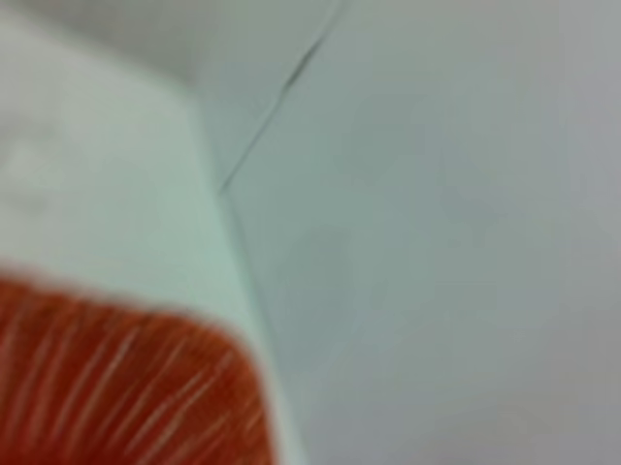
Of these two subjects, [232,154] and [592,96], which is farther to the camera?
[232,154]

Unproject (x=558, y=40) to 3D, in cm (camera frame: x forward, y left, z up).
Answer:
(36.7, -14.9, 12.0)

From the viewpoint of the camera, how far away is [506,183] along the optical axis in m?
0.365

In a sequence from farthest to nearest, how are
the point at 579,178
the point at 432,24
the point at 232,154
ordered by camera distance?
the point at 232,154 > the point at 432,24 > the point at 579,178

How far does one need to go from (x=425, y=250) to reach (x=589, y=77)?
0.473 ft

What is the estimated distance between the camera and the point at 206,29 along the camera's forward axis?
775mm

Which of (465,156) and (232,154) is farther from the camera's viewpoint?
(232,154)

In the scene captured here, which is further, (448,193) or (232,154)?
(232,154)

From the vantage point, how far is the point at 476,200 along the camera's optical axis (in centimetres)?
37.9

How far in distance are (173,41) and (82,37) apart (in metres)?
0.110

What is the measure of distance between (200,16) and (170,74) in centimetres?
8.8

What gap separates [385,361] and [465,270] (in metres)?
0.085

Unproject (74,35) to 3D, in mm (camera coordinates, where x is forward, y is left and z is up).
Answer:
(728, 298, 244)

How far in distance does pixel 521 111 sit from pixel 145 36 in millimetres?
551

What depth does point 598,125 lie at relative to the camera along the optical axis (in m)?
0.330

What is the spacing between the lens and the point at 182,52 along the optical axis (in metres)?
0.789

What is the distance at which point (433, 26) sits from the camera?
46.1cm

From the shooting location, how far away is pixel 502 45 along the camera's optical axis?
0.401m

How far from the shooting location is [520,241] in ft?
1.135

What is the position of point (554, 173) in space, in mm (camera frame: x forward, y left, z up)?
(342, -137, 35)

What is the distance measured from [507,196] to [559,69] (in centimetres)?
8.3

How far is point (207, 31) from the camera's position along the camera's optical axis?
0.775m

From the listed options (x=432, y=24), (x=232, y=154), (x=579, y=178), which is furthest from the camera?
(x=232, y=154)
